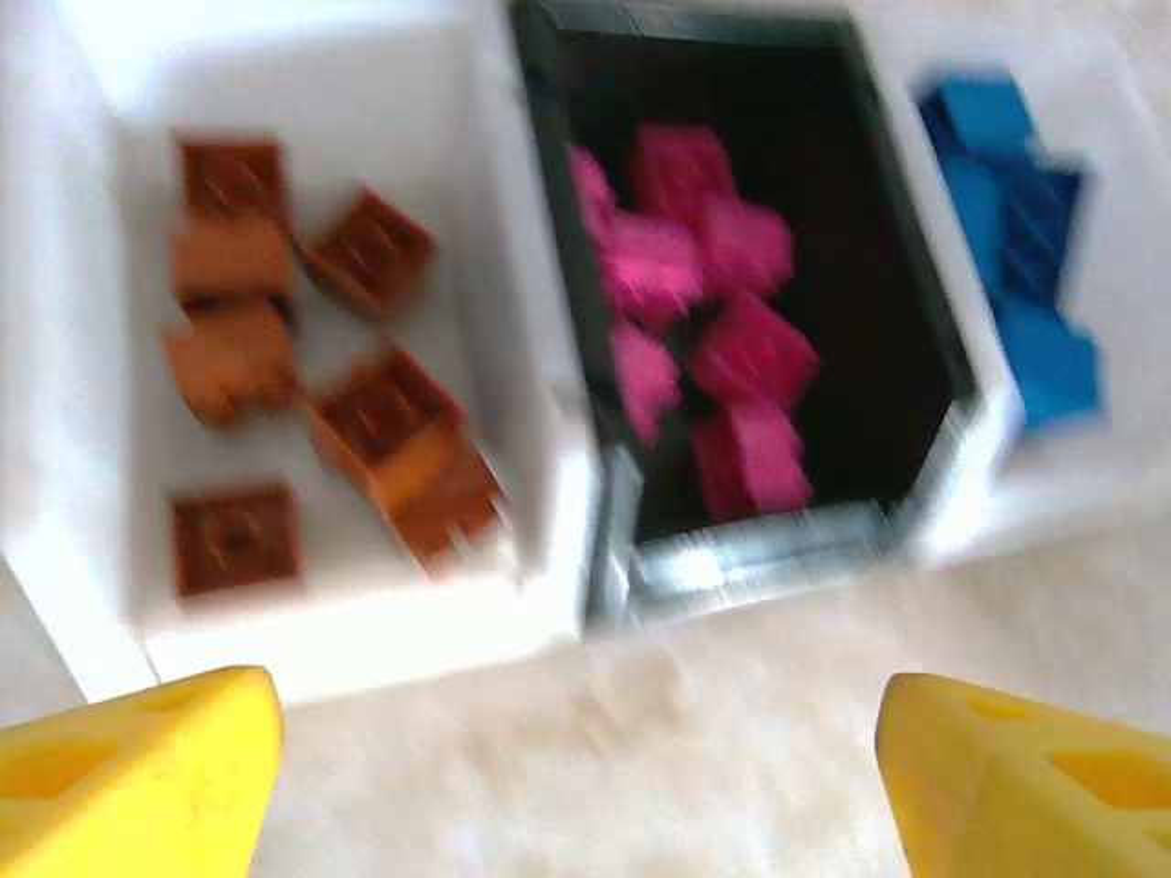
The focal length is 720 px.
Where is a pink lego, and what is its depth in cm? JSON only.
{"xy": [751, 357], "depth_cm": 25.4}
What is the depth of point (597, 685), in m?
0.236
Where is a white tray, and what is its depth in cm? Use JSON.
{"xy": [392, 99], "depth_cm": 22.2}
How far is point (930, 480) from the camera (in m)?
0.223
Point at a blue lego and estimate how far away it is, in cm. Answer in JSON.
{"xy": [1051, 357], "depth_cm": 23.6}
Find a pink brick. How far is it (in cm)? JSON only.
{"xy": [681, 169], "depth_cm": 26.7}
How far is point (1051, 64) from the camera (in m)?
0.271
